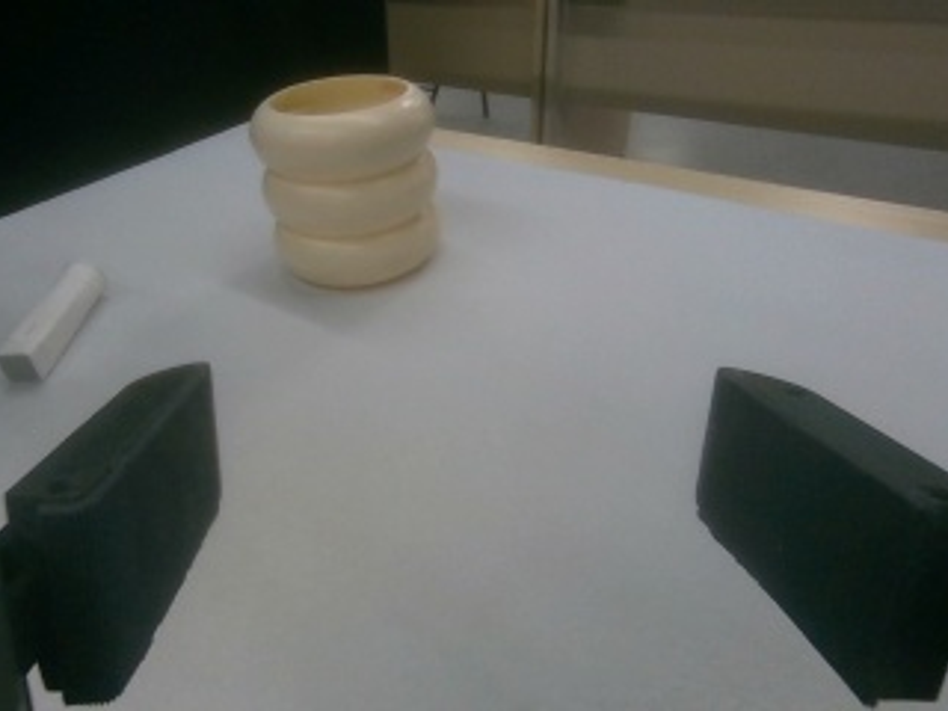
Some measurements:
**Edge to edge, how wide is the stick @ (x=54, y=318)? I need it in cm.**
roughly 2.4 centimetres

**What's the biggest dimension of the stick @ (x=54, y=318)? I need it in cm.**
roughly 8.2 centimetres

